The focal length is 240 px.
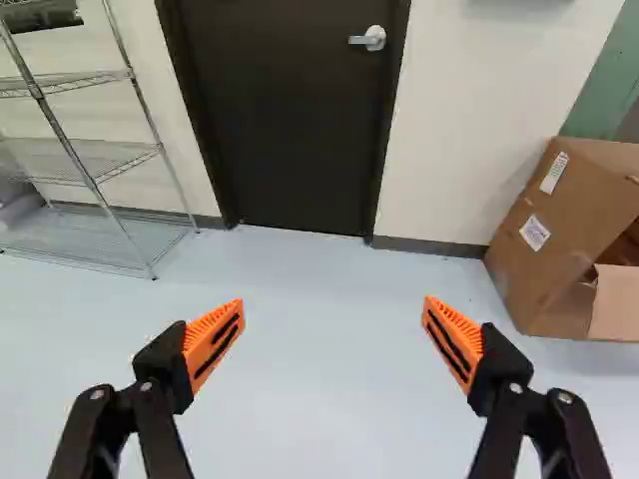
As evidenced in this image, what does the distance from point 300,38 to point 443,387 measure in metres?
1.477

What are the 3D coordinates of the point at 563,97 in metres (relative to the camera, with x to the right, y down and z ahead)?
(0.910, -0.588, 0.878)

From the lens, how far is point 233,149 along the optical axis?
132.0 cm

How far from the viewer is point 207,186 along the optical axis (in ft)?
4.727

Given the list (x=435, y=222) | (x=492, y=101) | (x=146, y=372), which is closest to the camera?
(x=146, y=372)

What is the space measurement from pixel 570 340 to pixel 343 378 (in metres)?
1.002

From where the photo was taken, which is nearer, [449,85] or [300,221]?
[449,85]

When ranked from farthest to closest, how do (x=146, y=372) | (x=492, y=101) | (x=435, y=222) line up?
(x=435, y=222)
(x=492, y=101)
(x=146, y=372)

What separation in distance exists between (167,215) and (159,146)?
0.517 meters

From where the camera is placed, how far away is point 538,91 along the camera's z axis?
88.5 cm

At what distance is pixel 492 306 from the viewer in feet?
3.706

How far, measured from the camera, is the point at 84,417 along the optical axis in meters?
0.089

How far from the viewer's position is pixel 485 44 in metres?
0.837

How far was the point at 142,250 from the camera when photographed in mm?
1398

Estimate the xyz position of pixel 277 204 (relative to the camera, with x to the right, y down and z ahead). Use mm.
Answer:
(-319, -287, 1500)

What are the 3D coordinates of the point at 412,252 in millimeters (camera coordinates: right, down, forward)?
(509, 20, 1416)

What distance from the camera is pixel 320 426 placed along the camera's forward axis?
2.504 ft

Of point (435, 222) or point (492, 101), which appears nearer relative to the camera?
point (492, 101)

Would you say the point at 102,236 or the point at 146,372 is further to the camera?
the point at 102,236

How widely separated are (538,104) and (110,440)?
1.394 metres

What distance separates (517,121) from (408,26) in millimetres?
573

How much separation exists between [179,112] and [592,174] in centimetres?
172.9

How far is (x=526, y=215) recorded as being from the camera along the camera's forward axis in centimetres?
104.0
